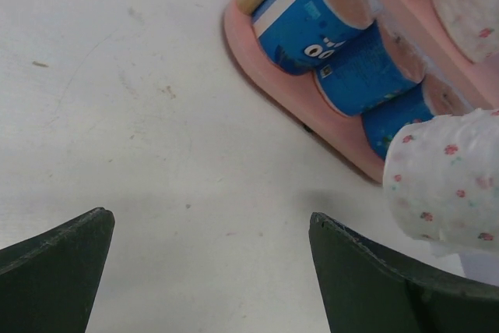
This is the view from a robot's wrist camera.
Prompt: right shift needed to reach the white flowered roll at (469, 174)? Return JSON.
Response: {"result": true}

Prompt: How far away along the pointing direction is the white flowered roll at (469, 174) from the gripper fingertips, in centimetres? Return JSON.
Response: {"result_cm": 6.8}

